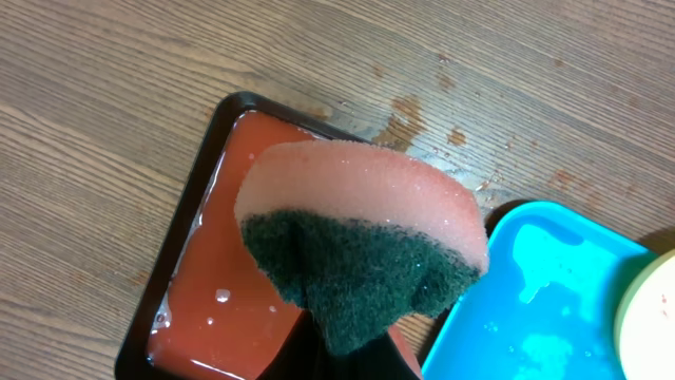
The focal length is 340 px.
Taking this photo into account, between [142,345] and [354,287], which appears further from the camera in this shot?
[142,345]

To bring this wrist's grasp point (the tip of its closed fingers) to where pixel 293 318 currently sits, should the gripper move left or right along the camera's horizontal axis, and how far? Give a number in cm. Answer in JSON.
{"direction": "left", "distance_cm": 4.1}

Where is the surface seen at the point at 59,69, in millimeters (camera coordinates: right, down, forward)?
(-258, -113, 313)

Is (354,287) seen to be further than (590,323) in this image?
No

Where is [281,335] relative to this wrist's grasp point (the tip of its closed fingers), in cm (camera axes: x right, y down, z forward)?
(-5.3, 10.0, 22.2)

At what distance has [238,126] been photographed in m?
0.311

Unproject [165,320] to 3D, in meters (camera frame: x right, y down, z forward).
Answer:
(-0.159, 0.118, 0.312)

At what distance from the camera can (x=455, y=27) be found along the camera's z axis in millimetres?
322

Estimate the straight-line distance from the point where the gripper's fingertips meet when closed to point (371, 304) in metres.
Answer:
0.034

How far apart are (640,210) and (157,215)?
0.463 metres

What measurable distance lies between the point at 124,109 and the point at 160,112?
0.033 metres

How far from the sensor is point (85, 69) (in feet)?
1.030

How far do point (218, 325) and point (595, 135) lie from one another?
1.315 feet

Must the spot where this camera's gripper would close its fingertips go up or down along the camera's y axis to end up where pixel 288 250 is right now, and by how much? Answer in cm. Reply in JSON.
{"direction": "up", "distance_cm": 2.2}

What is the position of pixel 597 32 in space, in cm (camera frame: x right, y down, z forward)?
(24.9, -15.3, 32.6)

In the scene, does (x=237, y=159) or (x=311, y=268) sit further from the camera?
(x=237, y=159)

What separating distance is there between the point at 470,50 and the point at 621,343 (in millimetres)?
311

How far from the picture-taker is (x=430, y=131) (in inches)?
12.72

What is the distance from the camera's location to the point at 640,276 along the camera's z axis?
0.319 m

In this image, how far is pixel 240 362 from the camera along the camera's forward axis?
1.040ft

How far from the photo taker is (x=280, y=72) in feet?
1.045

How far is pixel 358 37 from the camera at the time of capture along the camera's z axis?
320 millimetres

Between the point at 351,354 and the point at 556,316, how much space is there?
0.343 metres

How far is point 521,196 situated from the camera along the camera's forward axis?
1.072 ft

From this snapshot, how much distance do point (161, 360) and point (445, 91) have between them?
1.191ft
